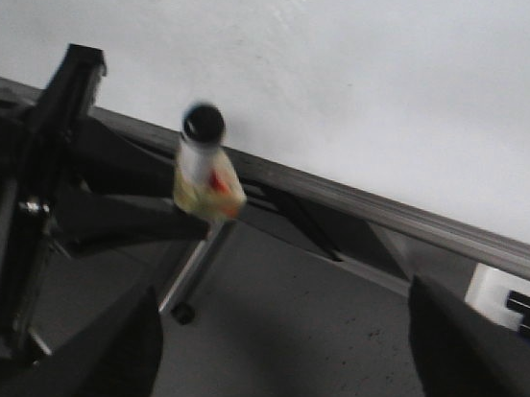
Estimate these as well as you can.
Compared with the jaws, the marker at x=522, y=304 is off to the right.
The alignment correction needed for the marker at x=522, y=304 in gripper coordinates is 0.192 m right and 0.149 m down.
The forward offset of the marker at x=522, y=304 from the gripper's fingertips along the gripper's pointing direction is 0.216 m.
